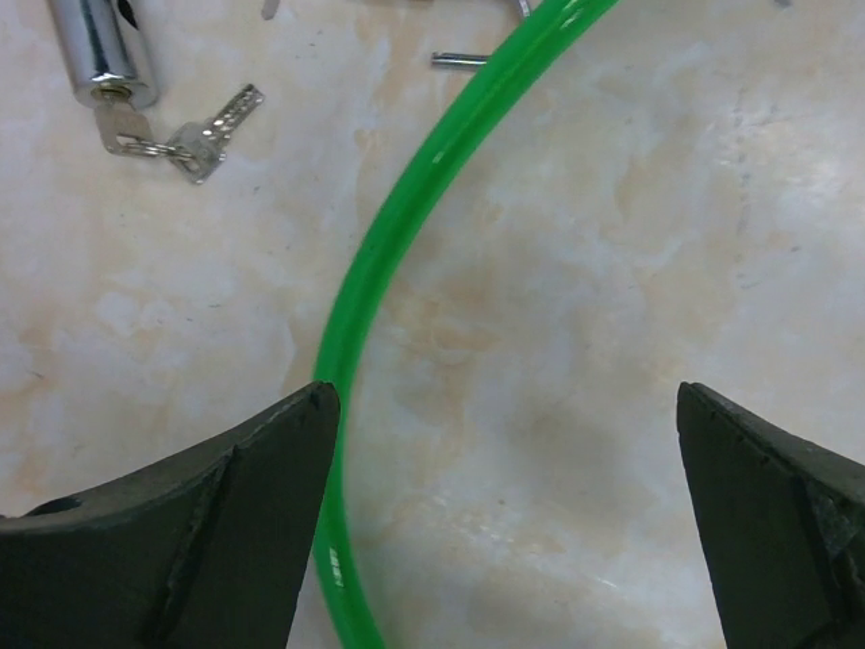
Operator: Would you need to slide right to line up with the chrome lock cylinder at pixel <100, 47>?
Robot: no
